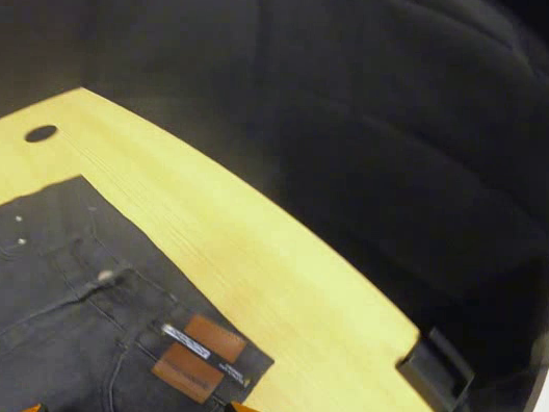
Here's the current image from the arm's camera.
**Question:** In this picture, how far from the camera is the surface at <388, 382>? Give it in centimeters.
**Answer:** 23.9 cm

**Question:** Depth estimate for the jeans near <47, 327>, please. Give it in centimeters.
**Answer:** 18.0 cm

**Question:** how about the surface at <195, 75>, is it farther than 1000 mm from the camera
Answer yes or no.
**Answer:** no

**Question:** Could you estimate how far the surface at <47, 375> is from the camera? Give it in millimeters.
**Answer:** 152 mm

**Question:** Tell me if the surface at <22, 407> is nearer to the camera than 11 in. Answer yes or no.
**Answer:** yes

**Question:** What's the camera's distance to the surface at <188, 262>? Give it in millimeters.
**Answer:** 284 mm

